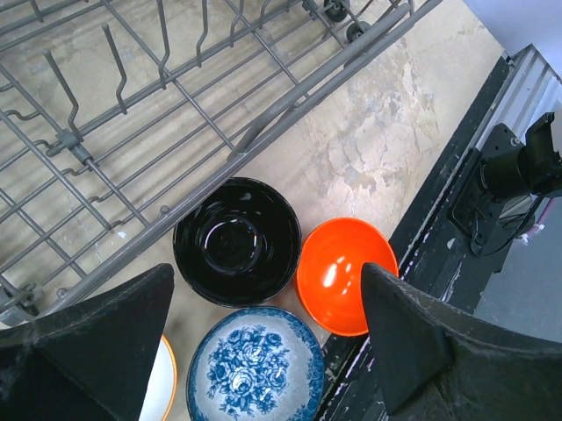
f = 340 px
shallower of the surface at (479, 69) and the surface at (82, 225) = surface at (82, 225)
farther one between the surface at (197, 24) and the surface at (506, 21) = surface at (506, 21)
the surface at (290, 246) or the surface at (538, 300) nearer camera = surface at (290, 246)
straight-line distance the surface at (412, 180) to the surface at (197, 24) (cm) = 32.4
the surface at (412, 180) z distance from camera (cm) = 45.3
